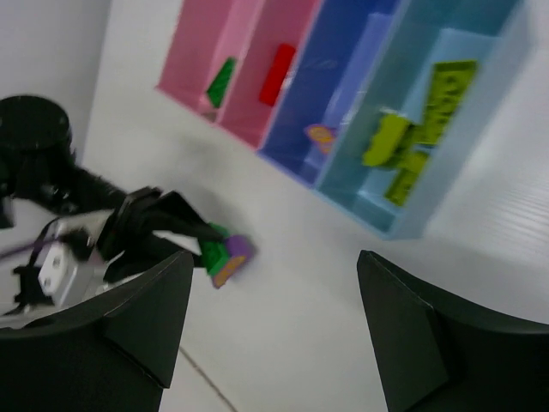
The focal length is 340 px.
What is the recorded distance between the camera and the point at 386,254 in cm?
30.5

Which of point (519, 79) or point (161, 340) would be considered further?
point (519, 79)

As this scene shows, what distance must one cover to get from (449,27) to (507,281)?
0.206 m

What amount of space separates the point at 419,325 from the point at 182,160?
0.489 m

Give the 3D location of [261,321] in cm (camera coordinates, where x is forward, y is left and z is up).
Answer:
(40.1, 2.3, -13.2)

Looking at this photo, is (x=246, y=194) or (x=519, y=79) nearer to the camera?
(x=519, y=79)

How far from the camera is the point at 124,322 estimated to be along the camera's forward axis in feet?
0.274

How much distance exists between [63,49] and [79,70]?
0.173ft

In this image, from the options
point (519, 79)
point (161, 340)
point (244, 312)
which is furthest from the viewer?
point (244, 312)

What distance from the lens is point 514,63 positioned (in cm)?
22.9

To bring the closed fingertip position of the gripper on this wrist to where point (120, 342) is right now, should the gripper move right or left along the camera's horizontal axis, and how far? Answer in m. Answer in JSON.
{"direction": "left", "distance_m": 0.036}

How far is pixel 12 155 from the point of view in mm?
267

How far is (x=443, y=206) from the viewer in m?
0.276

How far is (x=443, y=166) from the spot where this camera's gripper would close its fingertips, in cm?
15.4

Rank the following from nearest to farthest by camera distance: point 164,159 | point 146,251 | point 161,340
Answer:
point 161,340 → point 146,251 → point 164,159

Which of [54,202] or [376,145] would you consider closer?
[376,145]

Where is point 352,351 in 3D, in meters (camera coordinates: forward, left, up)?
(0.323, -0.069, -0.136)

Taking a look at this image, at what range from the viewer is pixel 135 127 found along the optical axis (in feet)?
2.076

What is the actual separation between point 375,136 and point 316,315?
0.619ft

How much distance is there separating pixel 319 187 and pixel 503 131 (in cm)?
14.4

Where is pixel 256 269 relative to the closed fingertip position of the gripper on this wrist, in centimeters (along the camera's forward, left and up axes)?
(26.1, 2.6, -5.1)

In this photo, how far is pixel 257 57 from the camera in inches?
13.81

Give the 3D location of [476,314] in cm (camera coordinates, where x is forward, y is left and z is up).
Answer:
(7.8, -4.6, -2.4)

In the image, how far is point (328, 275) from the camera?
34.4 centimetres

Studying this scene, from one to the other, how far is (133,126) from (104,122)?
14.0cm

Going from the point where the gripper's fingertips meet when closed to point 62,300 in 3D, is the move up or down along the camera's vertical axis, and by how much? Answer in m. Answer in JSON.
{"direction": "down", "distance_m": 0.046}

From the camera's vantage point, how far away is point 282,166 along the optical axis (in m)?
0.297
